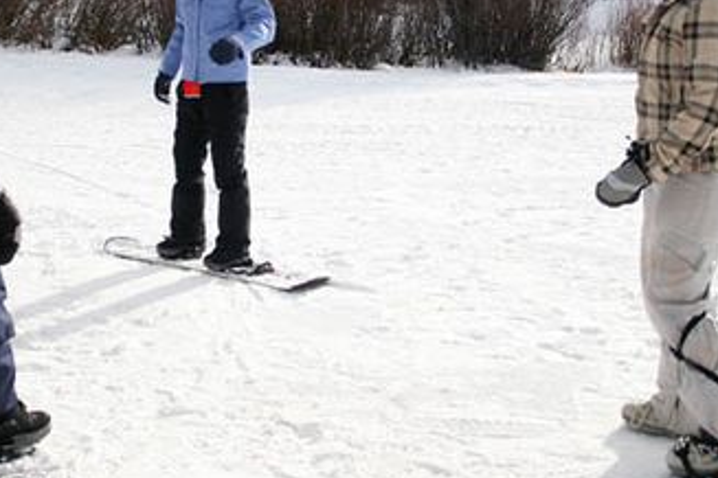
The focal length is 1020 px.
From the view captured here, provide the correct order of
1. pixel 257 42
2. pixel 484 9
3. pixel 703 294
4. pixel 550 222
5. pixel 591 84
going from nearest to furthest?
1. pixel 703 294
2. pixel 257 42
3. pixel 550 222
4. pixel 591 84
5. pixel 484 9

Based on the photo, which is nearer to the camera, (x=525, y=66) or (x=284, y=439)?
(x=284, y=439)

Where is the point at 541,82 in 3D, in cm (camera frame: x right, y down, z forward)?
(233, -203, 1328)

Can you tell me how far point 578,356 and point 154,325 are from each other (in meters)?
1.94

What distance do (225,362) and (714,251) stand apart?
2.10 metres

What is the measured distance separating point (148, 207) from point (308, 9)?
972cm

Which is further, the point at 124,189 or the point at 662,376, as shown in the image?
the point at 124,189

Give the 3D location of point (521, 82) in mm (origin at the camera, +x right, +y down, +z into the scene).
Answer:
(2096, -2041, 13363)

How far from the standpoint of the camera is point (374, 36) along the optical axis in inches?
638

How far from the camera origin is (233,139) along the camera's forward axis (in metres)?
5.46

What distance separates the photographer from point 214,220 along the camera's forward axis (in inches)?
261

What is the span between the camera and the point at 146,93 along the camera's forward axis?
12.2 m

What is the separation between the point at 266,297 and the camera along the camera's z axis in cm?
522

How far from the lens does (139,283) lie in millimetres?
5408

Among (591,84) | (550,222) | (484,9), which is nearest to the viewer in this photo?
(550,222)

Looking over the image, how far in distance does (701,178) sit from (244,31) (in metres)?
2.86

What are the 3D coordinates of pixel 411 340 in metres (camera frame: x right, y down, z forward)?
(0.23, 0.46, 4.65)

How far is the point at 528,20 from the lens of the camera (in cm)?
1598

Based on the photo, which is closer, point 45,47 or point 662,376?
point 662,376

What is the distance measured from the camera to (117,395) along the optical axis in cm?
405

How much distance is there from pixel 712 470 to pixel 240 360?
6.49 feet

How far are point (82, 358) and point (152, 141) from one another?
525 centimetres

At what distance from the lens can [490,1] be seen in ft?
52.0
